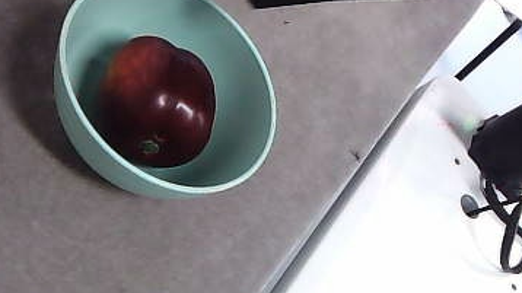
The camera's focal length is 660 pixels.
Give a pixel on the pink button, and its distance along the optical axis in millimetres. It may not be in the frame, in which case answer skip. skip
Point to the plum. It may not be in the frame, in which case answer skip. (x=161, y=101)
